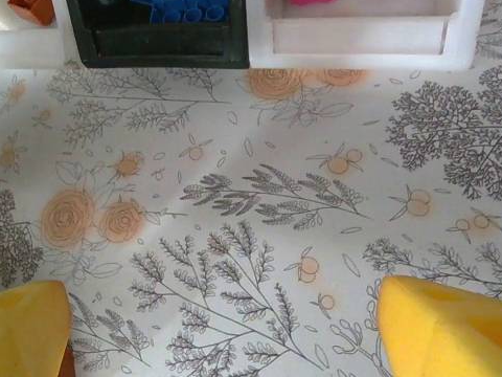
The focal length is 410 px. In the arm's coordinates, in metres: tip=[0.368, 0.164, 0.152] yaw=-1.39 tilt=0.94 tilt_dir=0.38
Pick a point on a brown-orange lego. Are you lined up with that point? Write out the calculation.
Brown-orange lego: pixel (30, 1)
Spot straight below the gripper: (293, 326)
Gap right in the picture ≈ -0.189 m
Gap up in the picture ≈ 0.253 m
Picture right, in the arm's axes = (cos(yaw), sin(yaw)) = (cos(-1.39), sin(-1.39)) = (0.180, -0.984)
Picture up, in the arm's axes = (-sin(yaw), cos(yaw)) = (0.984, 0.180)
Move = gap right * picture right + gap up * picture up = -0.189 * (0.180, -0.984) + 0.253 * (0.984, 0.180) = (0.215, 0.232) m
Goal = tip + move = (0.368, 0.164) + (0.215, 0.232) = (0.583, 0.396) m
Length of the move = sqrt(0.215^2 + 0.232^2) = 0.316 m
Lined up (within 0.02 m)? 0.316 >= 0.02, so no
